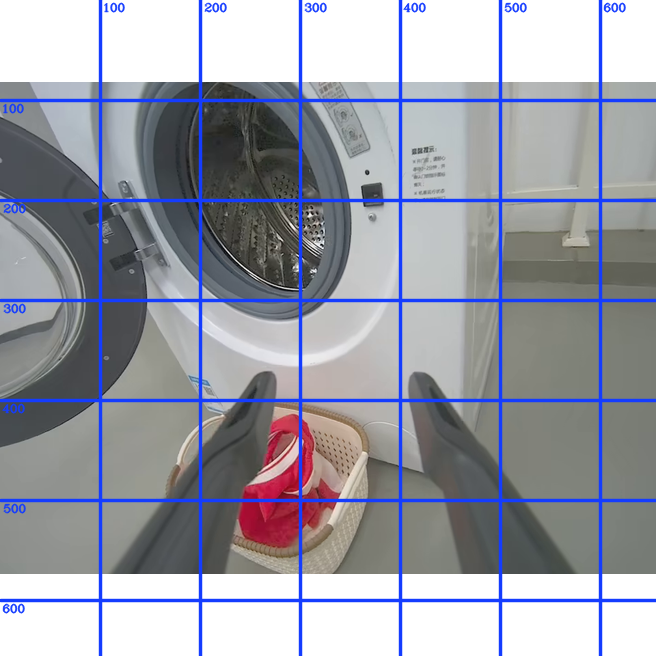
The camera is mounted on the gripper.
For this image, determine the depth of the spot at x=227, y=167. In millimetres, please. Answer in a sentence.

Relative to the camera, the spot at x=227, y=167 sits at a depth of 659 mm.

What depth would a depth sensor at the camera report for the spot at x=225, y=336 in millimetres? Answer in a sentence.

The spot at x=225, y=336 is at a depth of 592 mm.

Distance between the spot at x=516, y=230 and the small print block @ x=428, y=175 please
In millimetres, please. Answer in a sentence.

As the crow flies, the spot at x=516, y=230 to the small print block @ x=428, y=175 is 940 mm.

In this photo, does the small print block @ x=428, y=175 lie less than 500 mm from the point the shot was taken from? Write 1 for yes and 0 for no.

1

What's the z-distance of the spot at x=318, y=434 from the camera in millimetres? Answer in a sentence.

The estimated depth of the spot at x=318, y=434 from the camera is 562 mm.

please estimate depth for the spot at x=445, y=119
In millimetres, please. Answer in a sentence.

The distance between the lens and the spot at x=445, y=119 is 265 mm.

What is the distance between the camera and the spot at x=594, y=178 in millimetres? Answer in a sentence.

The camera is separated from the spot at x=594, y=178 by 863 mm.

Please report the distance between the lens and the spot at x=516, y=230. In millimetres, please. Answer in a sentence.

The distance from the camera to the spot at x=516, y=230 comes out to 1062 mm.

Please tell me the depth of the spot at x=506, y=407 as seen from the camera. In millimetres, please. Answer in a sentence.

Looking through the camera, the spot at x=506, y=407 is about 631 mm away.

